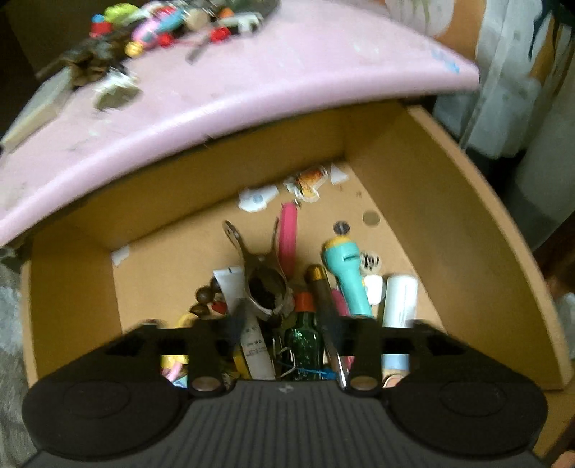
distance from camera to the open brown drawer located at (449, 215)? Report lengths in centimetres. 19.0cm
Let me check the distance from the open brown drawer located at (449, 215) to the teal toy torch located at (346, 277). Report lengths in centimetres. 11.1cm
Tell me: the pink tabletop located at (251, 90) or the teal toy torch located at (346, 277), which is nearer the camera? the pink tabletop
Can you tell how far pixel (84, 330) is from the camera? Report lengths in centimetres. 20.2cm
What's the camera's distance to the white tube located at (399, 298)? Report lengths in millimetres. 240mm
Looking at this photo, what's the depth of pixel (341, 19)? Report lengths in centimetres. 19.6cm
